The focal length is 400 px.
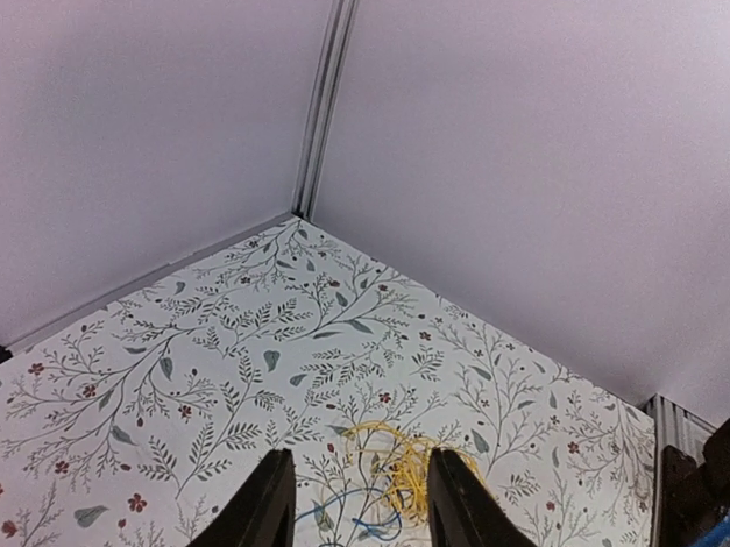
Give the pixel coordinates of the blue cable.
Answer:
(359, 523)

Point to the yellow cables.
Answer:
(394, 463)

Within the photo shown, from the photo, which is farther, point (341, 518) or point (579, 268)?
point (579, 268)

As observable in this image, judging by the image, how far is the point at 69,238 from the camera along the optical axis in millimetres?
369

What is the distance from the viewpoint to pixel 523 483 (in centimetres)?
36.5

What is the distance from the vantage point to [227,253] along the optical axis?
0.568 meters

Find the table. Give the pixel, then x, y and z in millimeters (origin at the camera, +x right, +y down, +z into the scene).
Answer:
(225,364), at (-152, 100, 408)

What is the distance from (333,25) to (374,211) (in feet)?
1.075

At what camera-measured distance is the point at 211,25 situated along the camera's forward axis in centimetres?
39.0

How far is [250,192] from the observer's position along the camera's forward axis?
24.47 inches

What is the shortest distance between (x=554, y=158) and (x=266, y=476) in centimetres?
54.8

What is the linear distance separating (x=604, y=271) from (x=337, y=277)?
40.4 cm

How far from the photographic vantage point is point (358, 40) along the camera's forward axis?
1.870 feet

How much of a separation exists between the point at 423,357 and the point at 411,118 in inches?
14.19

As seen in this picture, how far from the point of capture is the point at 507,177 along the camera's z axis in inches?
21.44

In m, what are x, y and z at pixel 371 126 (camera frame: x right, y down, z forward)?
(0.012, -0.242, 0.624)

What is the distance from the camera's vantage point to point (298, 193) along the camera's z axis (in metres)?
0.736

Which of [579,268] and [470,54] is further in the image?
[579,268]

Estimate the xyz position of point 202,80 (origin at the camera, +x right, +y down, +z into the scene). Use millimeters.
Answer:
(-203, -240, 427)
